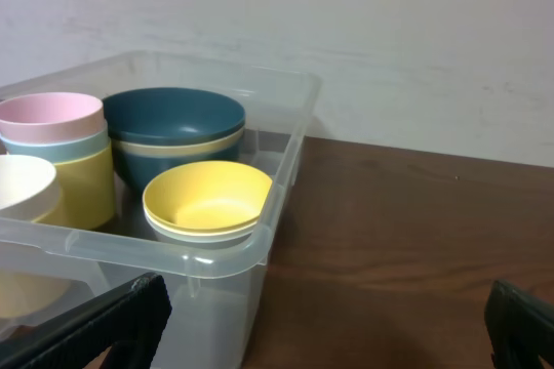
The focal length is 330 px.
Operator: Which of the blue bowl at 164,116 and the pink cup sits nearer to my fingertips?
Robot: The pink cup.
Operator: How far is the fingertip position from the container at 214,277? Round it.
Robot: 8 cm.
Operator: what sideways move puts the gripper in line with the white bowl at 28,183? Round it.
Robot: 20 cm to the left.
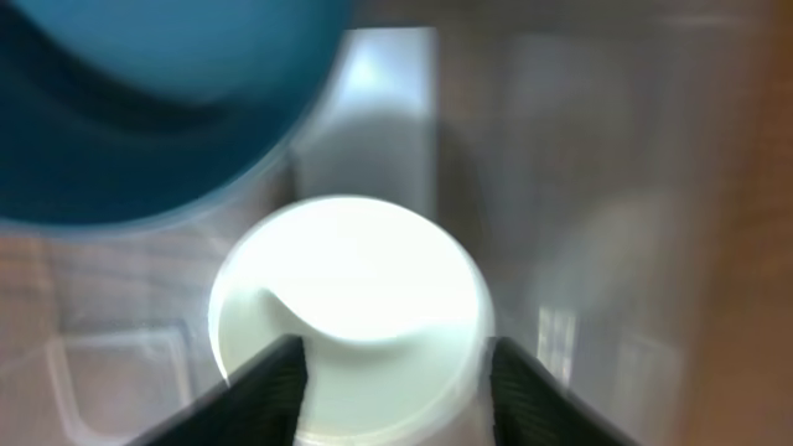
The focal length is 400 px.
Operator: How far is the fingertip position from the blue bowl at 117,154? Round it.
Robot: 15 cm.
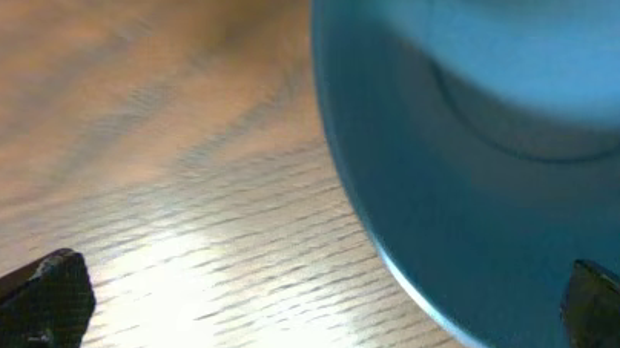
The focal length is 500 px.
Operator: How far is the fingertip position from the blue bowl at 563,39? Round it.
Robot: 11 cm.
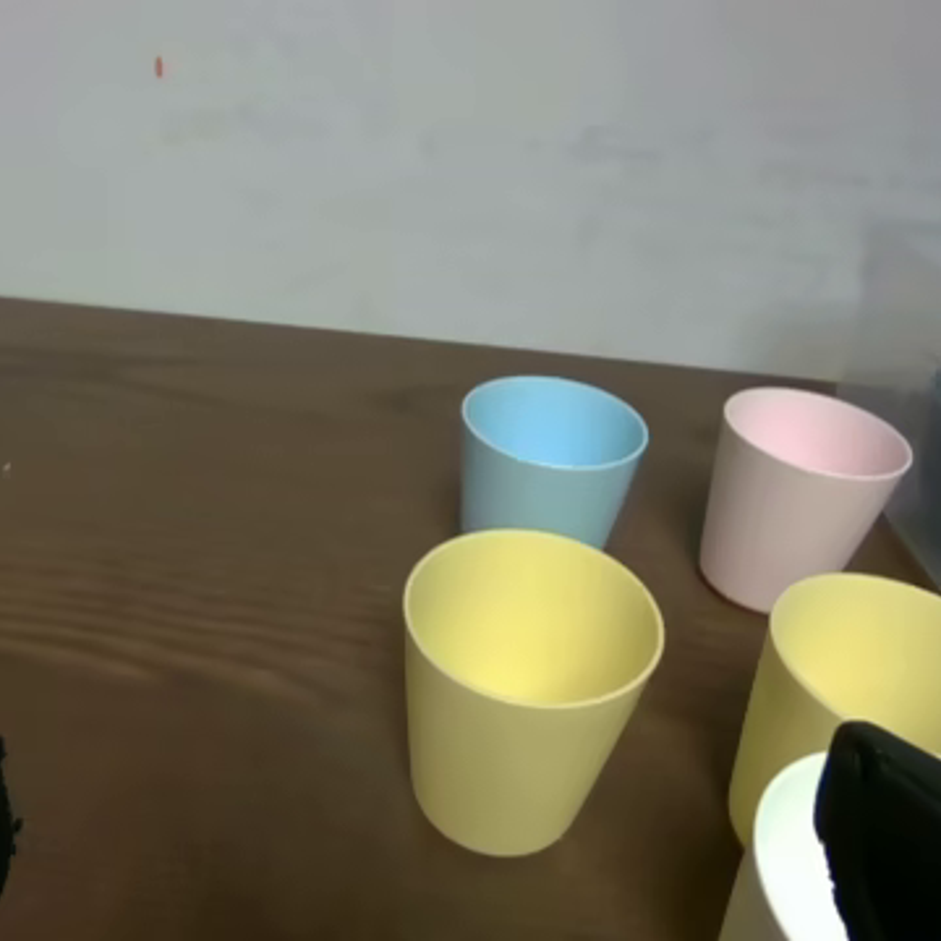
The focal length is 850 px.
Operator: How far is the fingertip position from the yellow cup at 534,628? Round it.
Robot: 20 cm.
